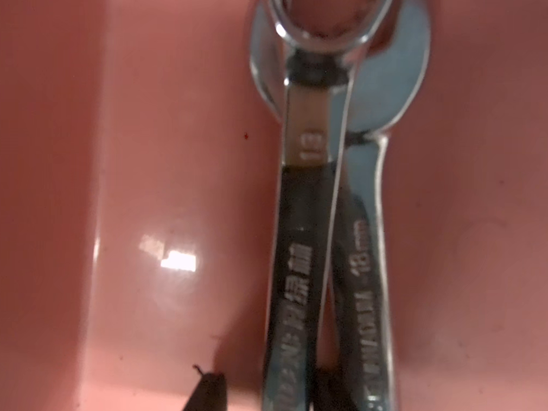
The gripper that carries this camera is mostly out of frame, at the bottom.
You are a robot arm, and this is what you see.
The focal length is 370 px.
Query: Looking at this photo, what's the depth of the small silver open-end wrench near column 317, row 63, in cm?
Result: 6.6 cm
Query: what's the in-plane offset to the small silver open-end wrench near column 317, row 63 from the tool tip's line
Answer in cm.
Result: 0.8 cm to the right / 7.6 cm up
